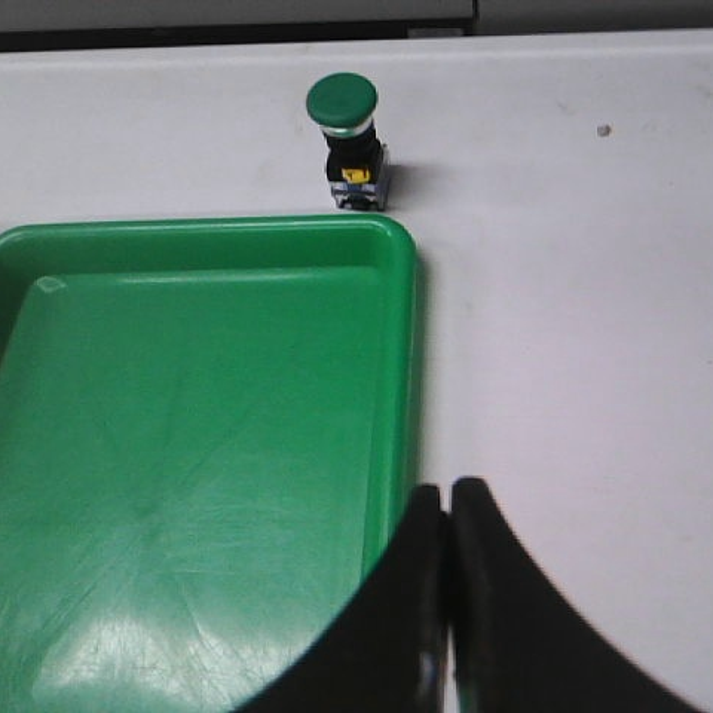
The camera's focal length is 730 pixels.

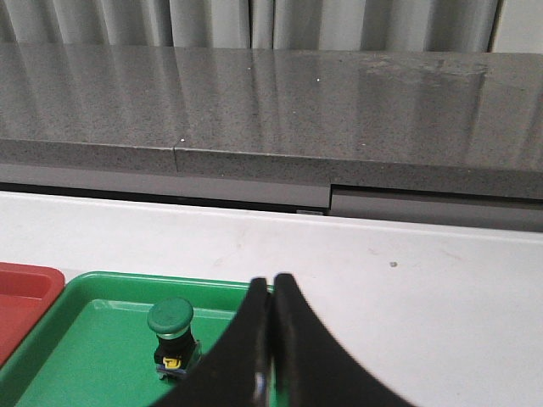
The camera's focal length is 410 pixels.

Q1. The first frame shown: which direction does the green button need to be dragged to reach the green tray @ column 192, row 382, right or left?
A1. left

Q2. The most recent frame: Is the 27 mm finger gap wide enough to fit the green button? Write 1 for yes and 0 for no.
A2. 0

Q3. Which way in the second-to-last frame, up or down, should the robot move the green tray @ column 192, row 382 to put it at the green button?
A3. up

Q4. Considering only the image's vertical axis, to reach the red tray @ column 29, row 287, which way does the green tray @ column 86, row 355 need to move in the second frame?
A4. up

